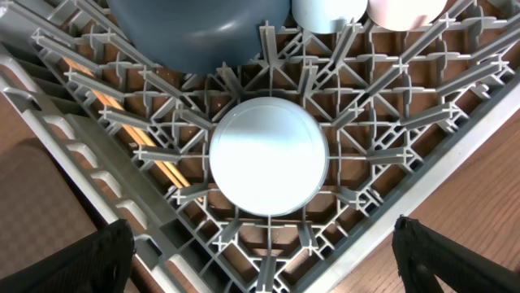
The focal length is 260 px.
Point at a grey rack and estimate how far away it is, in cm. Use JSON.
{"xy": [53, 102], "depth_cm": 28.7}
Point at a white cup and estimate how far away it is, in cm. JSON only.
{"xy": [322, 15], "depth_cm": 24.8}
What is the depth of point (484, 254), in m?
0.28
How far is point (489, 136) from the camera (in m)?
0.26
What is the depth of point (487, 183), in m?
0.29
